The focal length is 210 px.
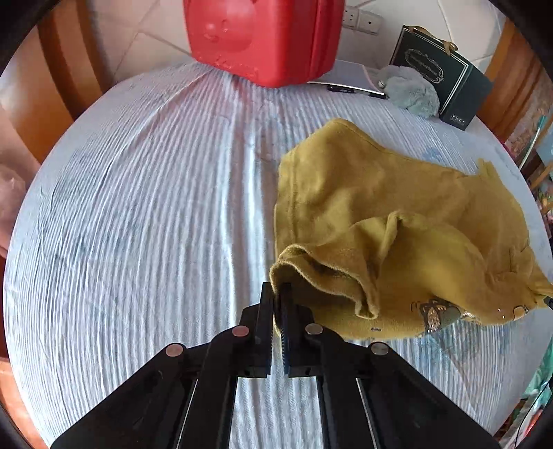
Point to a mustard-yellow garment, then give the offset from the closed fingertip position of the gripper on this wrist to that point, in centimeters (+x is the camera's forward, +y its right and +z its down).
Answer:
(397, 221), offset (0.5, 8.9, -4.4)

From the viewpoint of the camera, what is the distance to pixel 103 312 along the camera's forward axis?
0.14 metres

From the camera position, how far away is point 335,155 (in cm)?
19.6

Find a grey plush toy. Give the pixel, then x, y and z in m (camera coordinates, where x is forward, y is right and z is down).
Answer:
(411, 90), at (0.272, 0.263, -0.277)

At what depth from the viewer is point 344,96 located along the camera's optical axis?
29.9 centimetres

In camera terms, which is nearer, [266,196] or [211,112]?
[266,196]

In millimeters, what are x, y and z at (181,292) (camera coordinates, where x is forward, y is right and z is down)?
(157, -75, 46)

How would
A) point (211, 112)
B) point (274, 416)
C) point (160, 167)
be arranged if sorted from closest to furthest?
point (274, 416), point (160, 167), point (211, 112)

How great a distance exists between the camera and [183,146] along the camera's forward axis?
22.4cm

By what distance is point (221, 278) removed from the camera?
0.538 feet

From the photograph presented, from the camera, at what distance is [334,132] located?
0.20 metres

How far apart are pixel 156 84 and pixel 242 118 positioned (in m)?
0.27

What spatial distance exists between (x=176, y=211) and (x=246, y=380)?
0.16 m

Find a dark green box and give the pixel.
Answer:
[442, 83]

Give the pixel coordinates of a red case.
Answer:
(263,38)

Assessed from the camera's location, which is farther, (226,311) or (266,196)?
(266,196)

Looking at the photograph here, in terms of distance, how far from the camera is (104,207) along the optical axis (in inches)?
7.29

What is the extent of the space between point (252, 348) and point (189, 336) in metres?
0.10

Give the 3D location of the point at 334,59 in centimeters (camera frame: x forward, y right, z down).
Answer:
(25.5, 10.0, -29.2)

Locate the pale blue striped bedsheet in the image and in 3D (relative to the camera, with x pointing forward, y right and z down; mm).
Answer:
(138, 225), at (179, -133, -10)

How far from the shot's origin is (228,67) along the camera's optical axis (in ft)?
0.89

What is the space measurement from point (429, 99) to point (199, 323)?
500mm
